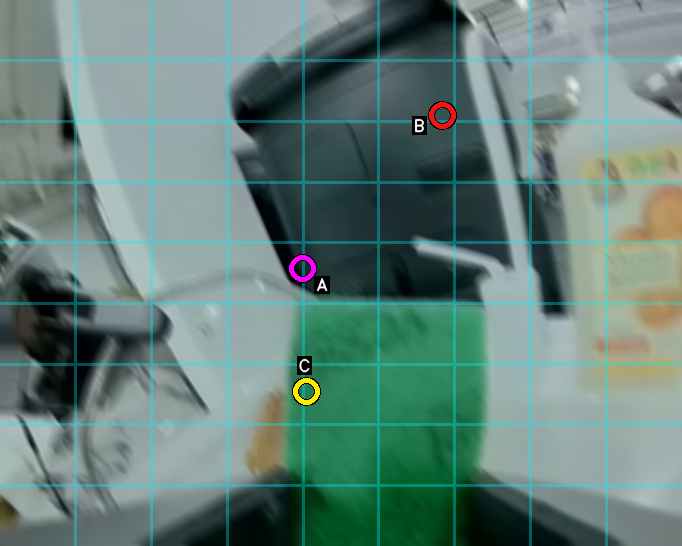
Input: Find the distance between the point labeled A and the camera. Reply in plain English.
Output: The point labeled A lies at roughly 718 mm from the camera.
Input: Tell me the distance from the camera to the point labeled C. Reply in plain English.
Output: The camera sees the point labeled C at a depth of 105 mm.
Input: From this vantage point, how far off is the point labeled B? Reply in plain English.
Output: Relative to the camera, the point labeled B sits at a depth of 469 mm.
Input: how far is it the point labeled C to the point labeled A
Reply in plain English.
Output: The direct distance between the point labeled C and the point labeled A works out to 620 mm.
